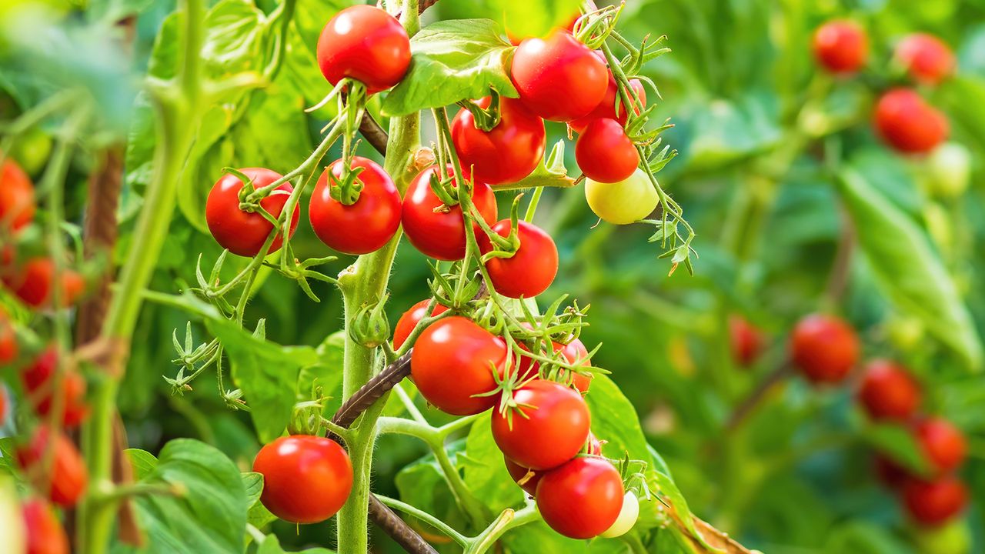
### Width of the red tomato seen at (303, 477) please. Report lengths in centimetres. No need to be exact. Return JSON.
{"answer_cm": 4}

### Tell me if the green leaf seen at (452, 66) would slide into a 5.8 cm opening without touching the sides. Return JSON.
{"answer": true}

